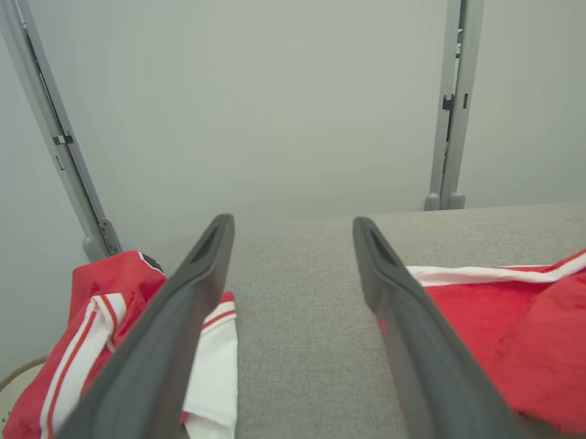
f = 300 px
Prompt: Which sits closer to the camera, point x=36, y=352 or point x=400, y=310, in this frame?
Response: point x=400, y=310

Prompt: What is the depth value of point x=557, y=91? Measure in millimetres.
Response: 708 millimetres

Prompt: How far from the camera would you say point x=166, y=331 is? Measure in millimetres.
Response: 67 millimetres

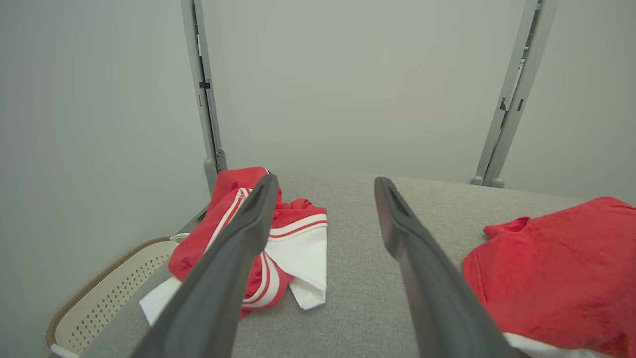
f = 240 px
Prompt: Which sits closer to the camera, point x=180, y=161 or point x=255, y=237, in this frame?
Response: point x=255, y=237

Prompt: What is the depth value of point x=202, y=205? Measure in millimetres.
Response: 867 millimetres

Prompt: How far from the camera would you say point x=201, y=85 is? Measure in millimetres.
Response: 878 millimetres

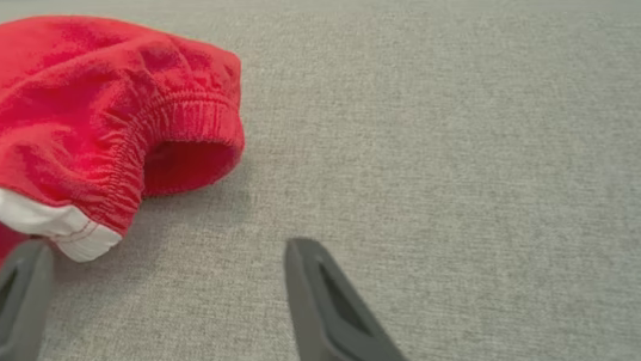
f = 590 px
Prompt: Which sits closer to the camera, point x=273, y=54 or point x=561, y=274, in this frame?
Response: point x=561, y=274

Prompt: What is the depth value of point x=334, y=55? Measure in millimetres.
Response: 343 millimetres

Prompt: How far from the camera would you say point x=318, y=331 is? Measure in millimetres.
Response: 93 millimetres

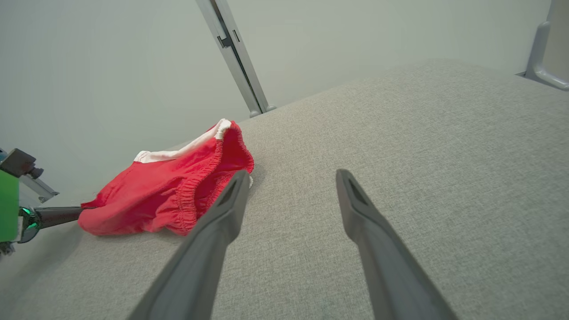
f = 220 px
Prompt: Which sits closer to the camera, point x=513, y=98 or point x=107, y=70, in this frame?
Response: point x=513, y=98

Prompt: What is the depth value of point x=169, y=69? Measure in millimetres.
Response: 717 millimetres

Prompt: How far from the camera would you say point x=74, y=19 is? Measure in millimetres.
Response: 609 millimetres

